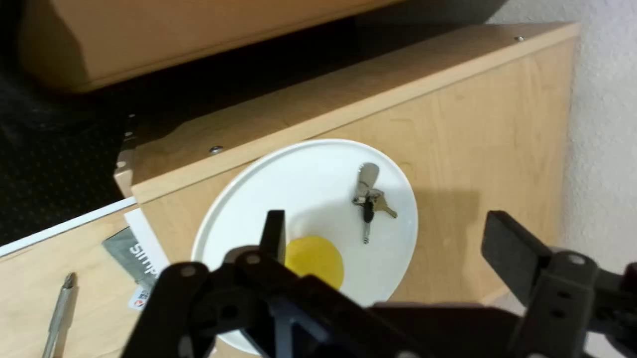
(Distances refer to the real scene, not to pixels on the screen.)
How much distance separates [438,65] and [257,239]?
28.7cm

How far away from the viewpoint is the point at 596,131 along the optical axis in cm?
52.8

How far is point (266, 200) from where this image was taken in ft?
1.207

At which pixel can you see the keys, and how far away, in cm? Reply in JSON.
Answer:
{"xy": [368, 199], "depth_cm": 40.6}

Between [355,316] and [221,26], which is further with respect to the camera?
[221,26]

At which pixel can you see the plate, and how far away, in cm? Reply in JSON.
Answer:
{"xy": [308, 164], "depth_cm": 37.1}

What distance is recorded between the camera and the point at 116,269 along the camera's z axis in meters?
0.373

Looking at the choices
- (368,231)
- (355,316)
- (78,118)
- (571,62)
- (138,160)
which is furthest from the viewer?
(571,62)

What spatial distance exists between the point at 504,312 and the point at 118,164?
1.292 feet

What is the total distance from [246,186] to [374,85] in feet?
0.601

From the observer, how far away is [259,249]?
0.122m

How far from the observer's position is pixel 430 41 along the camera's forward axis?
1.758ft

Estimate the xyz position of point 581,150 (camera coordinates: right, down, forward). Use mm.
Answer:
(394, -46, 555)

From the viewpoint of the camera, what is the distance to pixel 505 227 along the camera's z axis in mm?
142

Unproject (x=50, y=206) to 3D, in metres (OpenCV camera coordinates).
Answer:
(-0.260, 0.025, 0.351)

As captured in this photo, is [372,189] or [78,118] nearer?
[78,118]

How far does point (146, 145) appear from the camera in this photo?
0.409 meters

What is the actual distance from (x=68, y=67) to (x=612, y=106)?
0.637 meters

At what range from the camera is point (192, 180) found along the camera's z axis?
1.105ft
